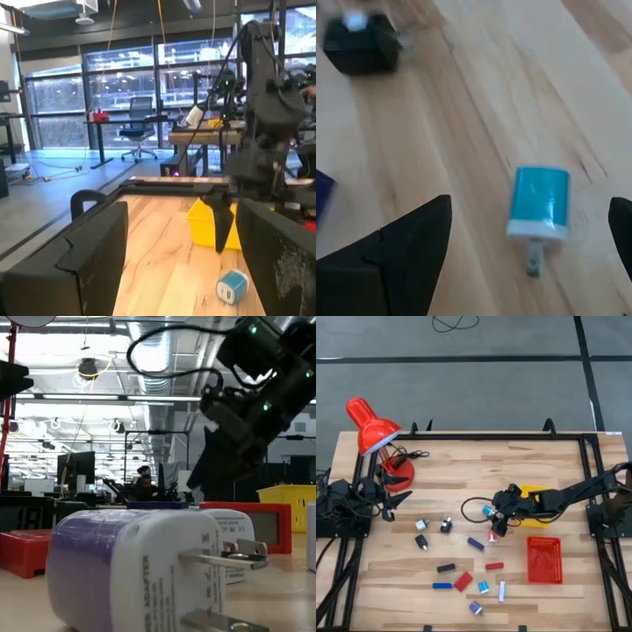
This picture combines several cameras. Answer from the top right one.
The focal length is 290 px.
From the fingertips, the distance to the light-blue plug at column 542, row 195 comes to 2.8 cm.
